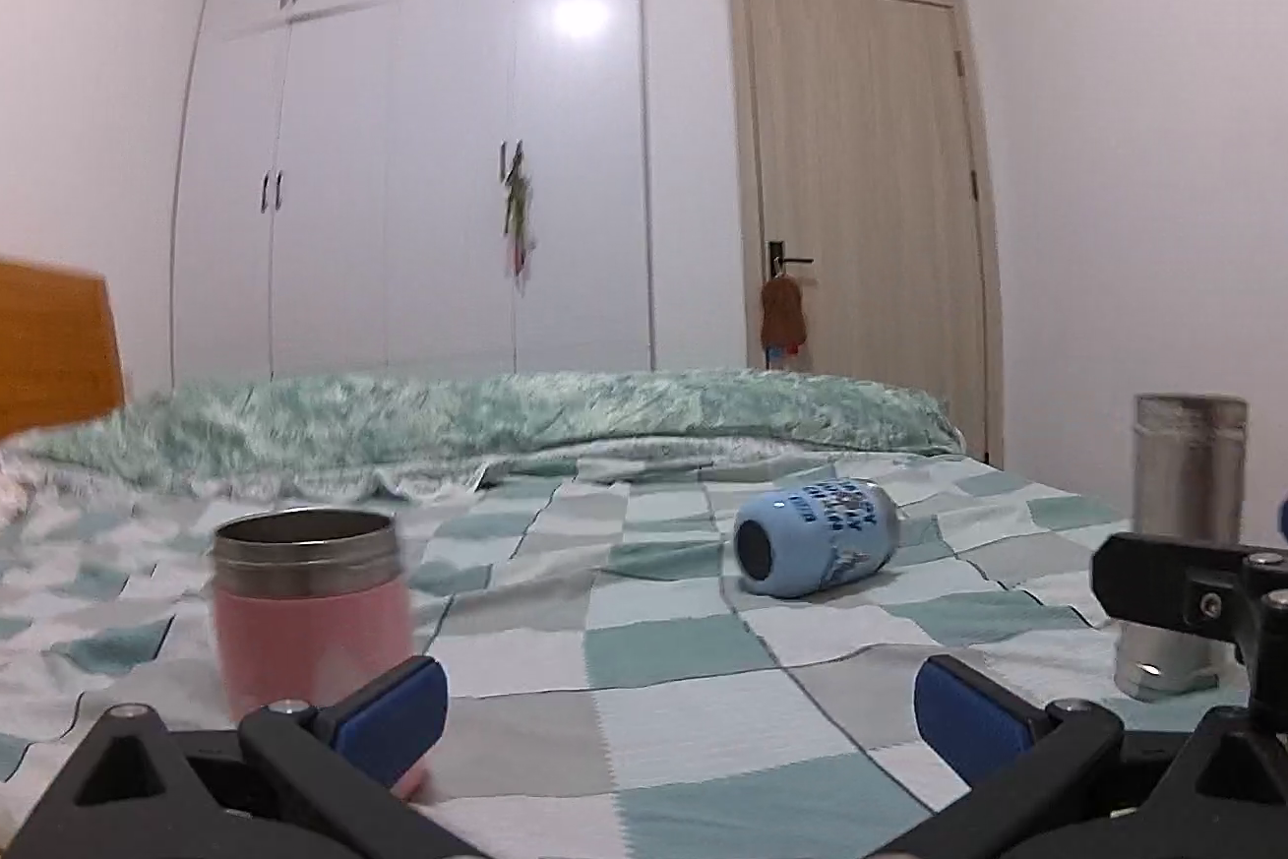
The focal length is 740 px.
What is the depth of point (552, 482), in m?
1.013
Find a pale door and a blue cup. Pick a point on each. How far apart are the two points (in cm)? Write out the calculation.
Pale door: pixel (869, 199), depth ≈ 226.1 cm
Blue cup: pixel (815, 538), depth ≈ 51.6 cm
Difference across the image ≈ 109.4 cm
Depth difference = 226.1 - 51.6 = 174.5 cm
Total distance = sqrt(difference across the image^2 + depth difference^2) = sqrt(109.4^2 + 174.5^2) = 206.0 cm
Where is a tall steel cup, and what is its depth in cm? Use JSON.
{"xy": [1188, 477], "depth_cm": 28.2}
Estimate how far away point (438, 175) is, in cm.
210.2
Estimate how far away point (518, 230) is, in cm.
214.9
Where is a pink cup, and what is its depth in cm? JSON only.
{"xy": [313, 612], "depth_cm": 22.8}
